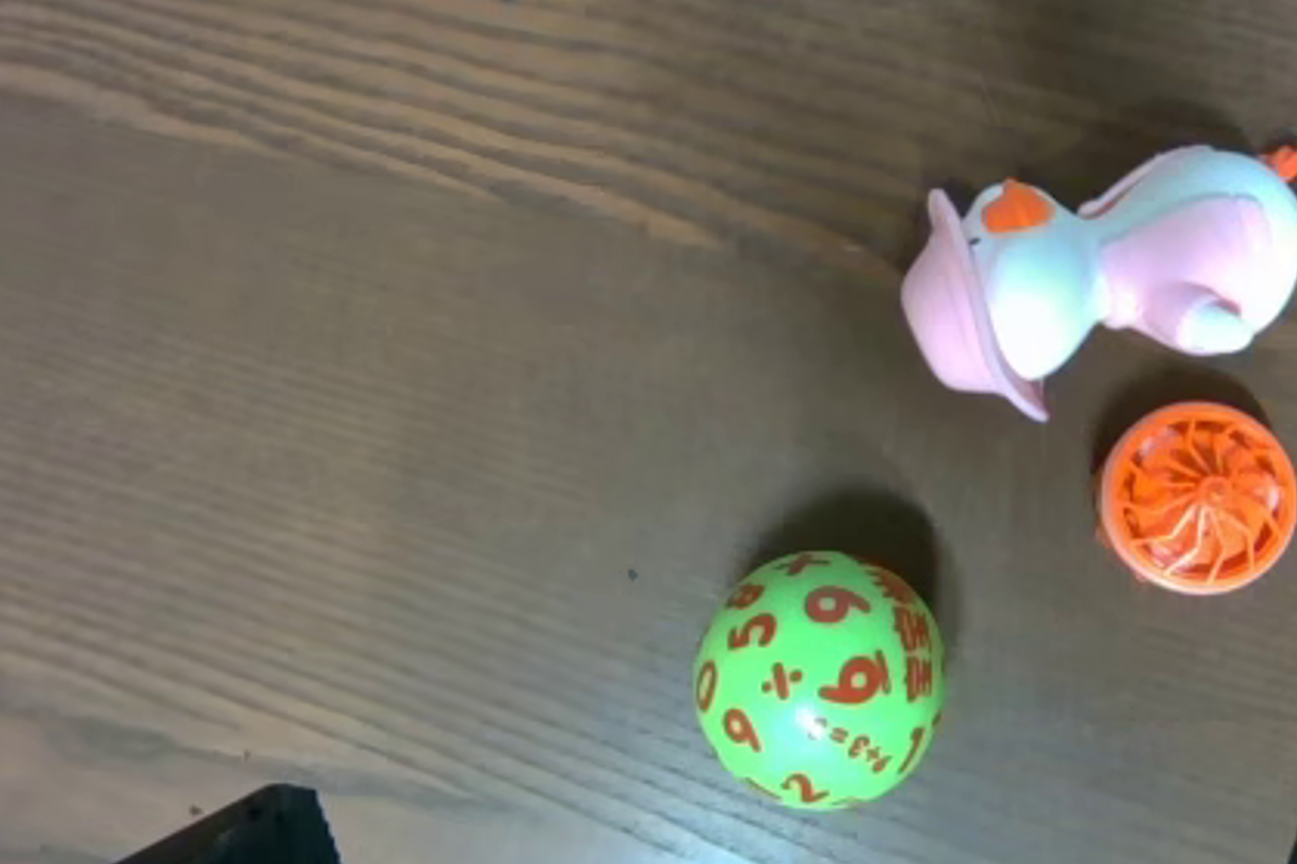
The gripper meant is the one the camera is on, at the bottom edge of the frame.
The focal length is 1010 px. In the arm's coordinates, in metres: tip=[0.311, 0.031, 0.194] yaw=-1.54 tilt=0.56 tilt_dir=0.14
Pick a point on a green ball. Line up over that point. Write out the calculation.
Green ball: pixel (821, 685)
Spot straight below the gripper: (824, 690)
Error right in the picture: about -0.001 m
Error up in the picture: about 0.001 m
Picture right, in the arm's axes = (cos(yaw), sin(yaw)) = (cos(-1.54), sin(-1.54)) = (0.031, -1.000)
Picture up, in the arm's axes = (-sin(yaw), cos(yaw)) = (1.000, 0.031)
Move = error right * picture right + error up * picture up = -0.001 * (0.031, -1.000) + 0.001 * (1.000, 0.031) = (0.001, 0.001) m
Goal = tip + move = (0.311, 0.031) + (0.001, 0.001) = (0.312, 0.032) m
Distance to move = sqrt(0.001^2 + 0.001^2) = 0.001 m
Already lined up (within 0.02 m)? 0.001 < 0.02, so yes
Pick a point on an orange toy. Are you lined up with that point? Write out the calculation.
Orange toy: pixel (1199, 481)
Spot straight below the gripper: (824, 690)
Error right in the picture: about 0.100 m
Error up in the picture: about 0.053 m
Picture right, in the arm's axes = (cos(yaw), sin(yaw)) = (cos(-1.54), sin(-1.54)) = (0.031, -1.000)
Picture up, in the arm's axes = (-sin(yaw), cos(yaw)) = (1.000, 0.031)
Move = error right * picture right + error up * picture up = 0.100 * (0.031, -1.000) + 0.053 * (1.000, 0.031) = (0.056, -0.098) m
Goal = tip + move = (0.311, 0.031) + (0.056, -0.098) = (0.367, -0.067) m
Distance to move = sqrt(0.056^2 + (-0.098)^2) = 0.113 m
Lined up (within 0.02 m)? 0.113 >= 0.02, so no
